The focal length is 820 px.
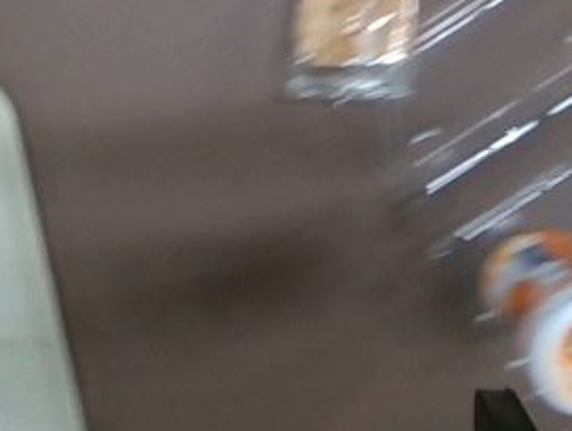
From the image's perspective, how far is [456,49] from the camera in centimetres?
45.7

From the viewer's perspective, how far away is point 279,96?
0.46 meters

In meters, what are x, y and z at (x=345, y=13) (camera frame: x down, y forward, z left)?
(-0.104, 0.412, -0.030)

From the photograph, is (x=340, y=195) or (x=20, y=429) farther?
(x=20, y=429)

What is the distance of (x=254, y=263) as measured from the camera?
0.49 metres

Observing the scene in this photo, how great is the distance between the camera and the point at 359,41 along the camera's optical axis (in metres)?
0.41

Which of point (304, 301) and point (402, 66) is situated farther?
point (304, 301)

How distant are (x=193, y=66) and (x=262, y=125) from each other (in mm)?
52

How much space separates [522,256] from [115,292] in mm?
241

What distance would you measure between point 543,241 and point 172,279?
8.62 inches

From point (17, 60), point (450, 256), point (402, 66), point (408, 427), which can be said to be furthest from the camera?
point (408, 427)

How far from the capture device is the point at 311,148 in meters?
0.47

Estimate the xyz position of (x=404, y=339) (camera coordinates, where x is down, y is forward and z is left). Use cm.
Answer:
(7.4, 50.9, -7.2)

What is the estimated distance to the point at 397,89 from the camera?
42.5 centimetres

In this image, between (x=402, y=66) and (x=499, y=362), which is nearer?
(x=402, y=66)

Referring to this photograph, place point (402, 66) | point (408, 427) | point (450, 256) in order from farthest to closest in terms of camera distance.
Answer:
1. point (408, 427)
2. point (450, 256)
3. point (402, 66)

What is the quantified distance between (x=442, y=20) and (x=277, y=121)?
4.33 inches

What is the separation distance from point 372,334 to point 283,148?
0.13 metres

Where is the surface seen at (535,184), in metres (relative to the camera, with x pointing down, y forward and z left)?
(-0.019, 0.481, -0.147)

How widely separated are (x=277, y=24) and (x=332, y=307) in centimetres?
17.3

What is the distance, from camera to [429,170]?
18.76 inches

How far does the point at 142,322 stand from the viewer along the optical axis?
0.50 meters

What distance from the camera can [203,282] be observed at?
0.49 m
